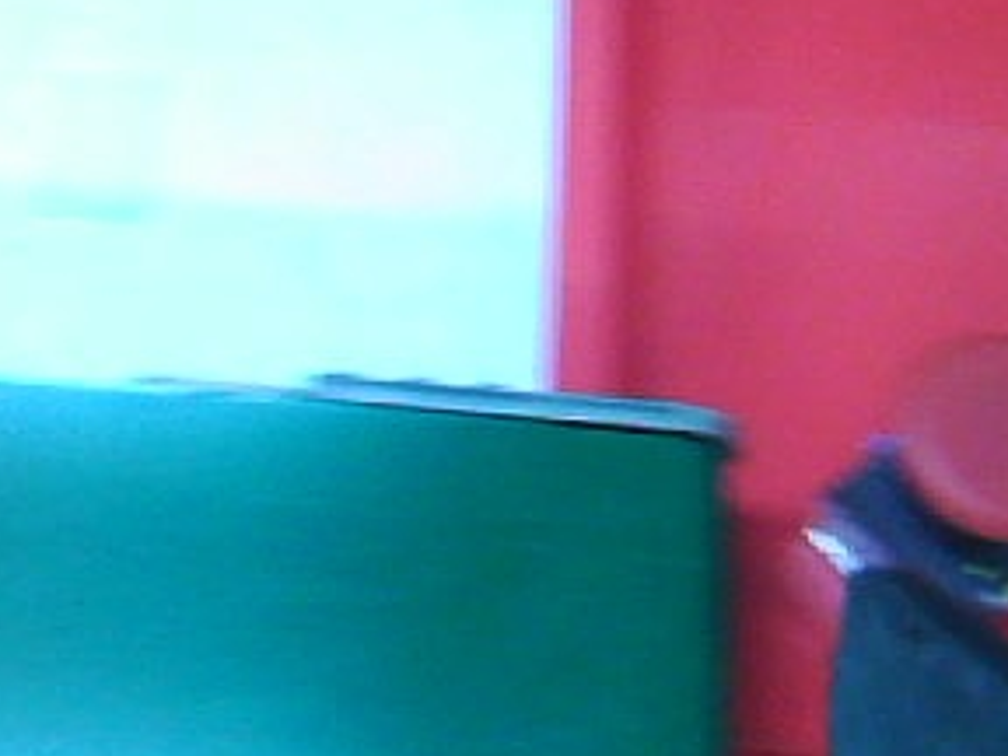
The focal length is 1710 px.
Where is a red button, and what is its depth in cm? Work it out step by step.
Location: (999, 418)
Edge pixels: (1002, 337), (1002, 540)
Span in the image = 540 − 337 = 203 px
True span ≈ 3.6 cm
Depth = focal length × true span ÷ span in the image = 1710 × 3.6 ÷ 203 = 30.3 cm
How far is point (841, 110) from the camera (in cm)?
41.2
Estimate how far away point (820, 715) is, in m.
0.353
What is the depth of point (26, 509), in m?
0.310
